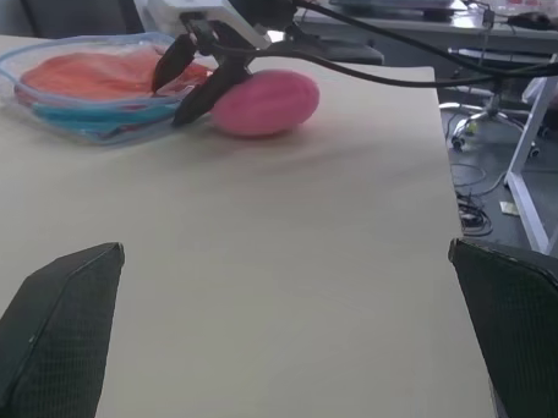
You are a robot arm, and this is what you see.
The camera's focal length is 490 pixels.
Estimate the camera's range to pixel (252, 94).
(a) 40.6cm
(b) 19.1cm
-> a
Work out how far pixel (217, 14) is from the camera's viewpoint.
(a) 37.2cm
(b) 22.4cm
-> a
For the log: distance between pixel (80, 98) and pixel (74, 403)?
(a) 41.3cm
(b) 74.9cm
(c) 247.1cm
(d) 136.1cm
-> a
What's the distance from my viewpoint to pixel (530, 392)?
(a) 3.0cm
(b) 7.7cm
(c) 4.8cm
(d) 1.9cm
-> b
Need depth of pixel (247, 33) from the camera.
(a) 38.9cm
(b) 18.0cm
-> a
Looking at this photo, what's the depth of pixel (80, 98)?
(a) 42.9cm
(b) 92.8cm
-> a
